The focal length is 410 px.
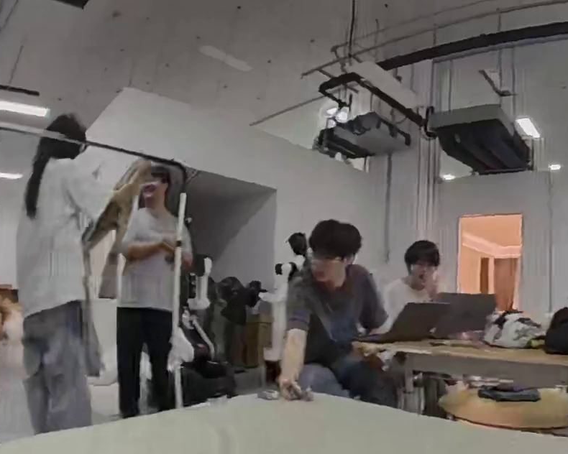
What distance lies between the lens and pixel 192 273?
3499 mm

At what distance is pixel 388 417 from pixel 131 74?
698.8 centimetres

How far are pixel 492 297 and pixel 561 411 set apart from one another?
620mm

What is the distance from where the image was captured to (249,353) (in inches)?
193.17

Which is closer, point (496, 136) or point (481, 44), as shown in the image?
point (481, 44)

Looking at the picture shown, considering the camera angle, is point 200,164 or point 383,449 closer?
point 383,449

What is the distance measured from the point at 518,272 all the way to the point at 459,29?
389.1 cm

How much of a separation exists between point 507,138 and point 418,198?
5.787 feet

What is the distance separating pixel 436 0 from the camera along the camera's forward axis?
17.158 ft

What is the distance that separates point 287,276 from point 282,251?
4.740 feet

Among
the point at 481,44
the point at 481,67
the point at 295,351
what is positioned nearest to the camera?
the point at 295,351

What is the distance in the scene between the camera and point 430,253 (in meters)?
2.263

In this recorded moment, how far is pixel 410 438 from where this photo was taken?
849 mm

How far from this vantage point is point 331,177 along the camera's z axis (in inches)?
246.05

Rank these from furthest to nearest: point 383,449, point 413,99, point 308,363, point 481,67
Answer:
point 481,67, point 413,99, point 308,363, point 383,449

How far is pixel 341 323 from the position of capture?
1902 mm

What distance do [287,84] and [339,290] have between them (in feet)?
21.796

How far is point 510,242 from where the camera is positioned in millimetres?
5775

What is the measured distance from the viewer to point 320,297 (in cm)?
194.0

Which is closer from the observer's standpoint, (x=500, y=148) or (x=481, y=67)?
(x=500, y=148)

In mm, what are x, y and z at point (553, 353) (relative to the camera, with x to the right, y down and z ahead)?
(920, 422, 1138)

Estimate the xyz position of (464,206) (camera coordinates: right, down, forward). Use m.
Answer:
(2.913, -0.411, 6.290)

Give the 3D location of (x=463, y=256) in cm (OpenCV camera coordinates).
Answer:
(290.6, 43.6, 623.3)
